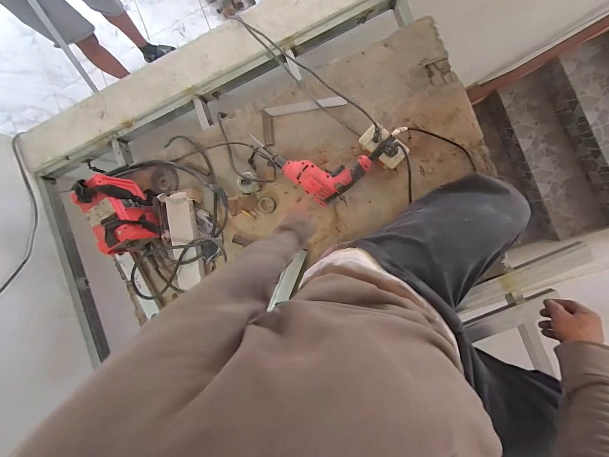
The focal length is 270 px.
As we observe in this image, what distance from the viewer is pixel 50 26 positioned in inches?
40.47

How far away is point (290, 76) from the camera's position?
2.502 feet

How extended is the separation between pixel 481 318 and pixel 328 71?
31.08 inches

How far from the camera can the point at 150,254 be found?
2.564 feet

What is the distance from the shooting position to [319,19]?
2.506 feet

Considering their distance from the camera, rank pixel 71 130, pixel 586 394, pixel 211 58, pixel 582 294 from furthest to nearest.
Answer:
pixel 582 294 > pixel 71 130 > pixel 211 58 > pixel 586 394

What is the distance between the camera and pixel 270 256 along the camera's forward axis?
45.6 centimetres

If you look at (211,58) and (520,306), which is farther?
(211,58)

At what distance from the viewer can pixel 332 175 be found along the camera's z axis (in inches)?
27.60

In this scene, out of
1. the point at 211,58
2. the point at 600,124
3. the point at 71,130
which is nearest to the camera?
the point at 211,58

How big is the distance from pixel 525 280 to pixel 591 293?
0.571 meters

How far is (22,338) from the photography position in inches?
29.77

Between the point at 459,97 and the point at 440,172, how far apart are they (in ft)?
0.629

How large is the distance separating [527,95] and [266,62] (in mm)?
1986

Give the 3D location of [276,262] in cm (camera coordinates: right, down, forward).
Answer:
(-4.9, 6.0, 46.6)

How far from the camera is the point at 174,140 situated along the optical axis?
0.809m

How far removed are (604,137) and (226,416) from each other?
2428mm

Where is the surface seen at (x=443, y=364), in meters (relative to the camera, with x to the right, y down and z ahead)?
(0.148, 0.145, 0.283)

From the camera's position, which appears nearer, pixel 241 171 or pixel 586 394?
pixel 586 394

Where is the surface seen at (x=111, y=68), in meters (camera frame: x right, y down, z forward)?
(-0.939, -0.775, 1.291)

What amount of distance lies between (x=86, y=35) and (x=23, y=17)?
0.193 meters

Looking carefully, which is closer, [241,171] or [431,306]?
[431,306]

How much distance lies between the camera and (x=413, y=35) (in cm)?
69.6
